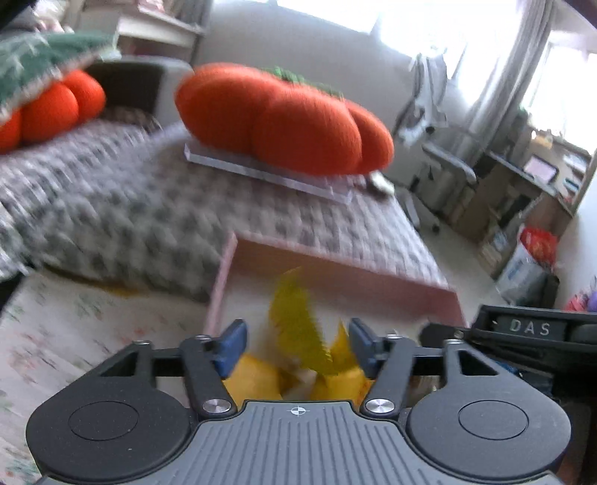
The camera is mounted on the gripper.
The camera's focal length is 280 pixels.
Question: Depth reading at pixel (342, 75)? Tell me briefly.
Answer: 63.5 in.

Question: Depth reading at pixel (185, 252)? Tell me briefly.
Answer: 9.8 in.

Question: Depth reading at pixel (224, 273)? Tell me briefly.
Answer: 8.1 in.

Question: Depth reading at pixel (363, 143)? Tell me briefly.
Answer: 13.9 in.

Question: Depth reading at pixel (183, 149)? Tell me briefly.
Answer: 14.8 in.

